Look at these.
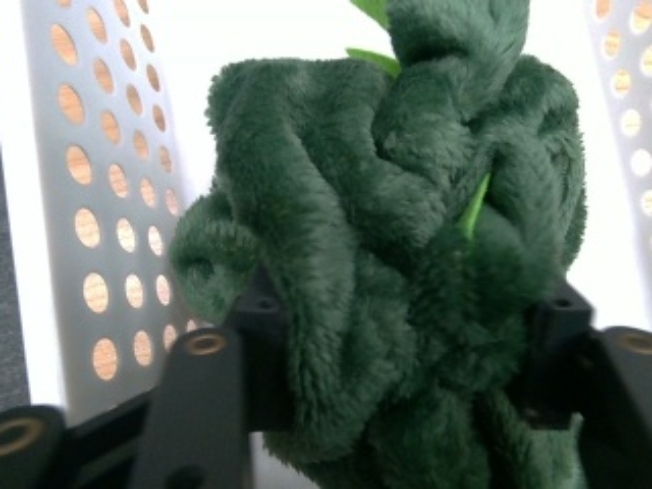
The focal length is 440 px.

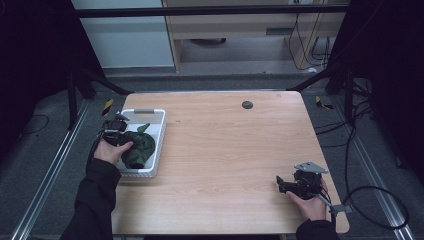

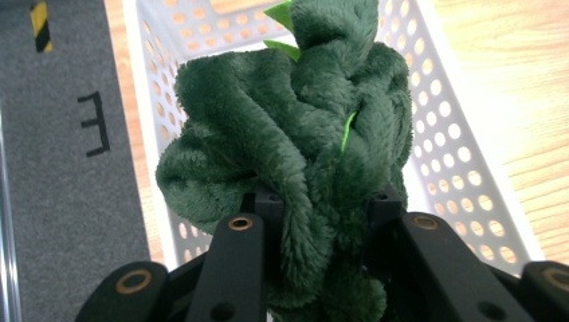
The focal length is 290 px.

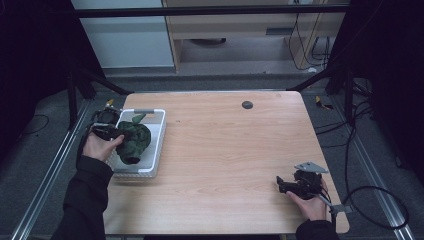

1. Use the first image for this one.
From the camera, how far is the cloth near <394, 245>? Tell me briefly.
Its depth is about 7.3 centimetres.
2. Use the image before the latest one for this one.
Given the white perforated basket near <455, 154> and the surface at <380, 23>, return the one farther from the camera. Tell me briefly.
The surface at <380, 23> lies farther out.
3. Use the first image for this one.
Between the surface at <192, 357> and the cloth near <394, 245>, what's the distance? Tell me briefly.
Just about 3.6 centimetres.
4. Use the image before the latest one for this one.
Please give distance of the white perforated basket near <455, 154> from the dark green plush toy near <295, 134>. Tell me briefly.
Looks like 13.5 centimetres.
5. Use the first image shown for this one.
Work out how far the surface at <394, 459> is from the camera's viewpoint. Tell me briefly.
7.2 centimetres or so.
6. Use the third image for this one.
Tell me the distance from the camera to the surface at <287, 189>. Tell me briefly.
Maybe 7.7 centimetres.
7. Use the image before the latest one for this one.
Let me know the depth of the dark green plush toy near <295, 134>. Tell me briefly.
Somewhere near 7.6 centimetres.
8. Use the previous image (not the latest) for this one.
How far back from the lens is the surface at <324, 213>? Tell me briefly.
Depth: 7.8 centimetres.
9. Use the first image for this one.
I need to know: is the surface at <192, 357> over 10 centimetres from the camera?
no
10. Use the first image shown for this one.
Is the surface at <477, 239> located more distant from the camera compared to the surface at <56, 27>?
no
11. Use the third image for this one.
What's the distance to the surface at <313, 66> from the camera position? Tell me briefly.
About 7.7 centimetres from the camera.
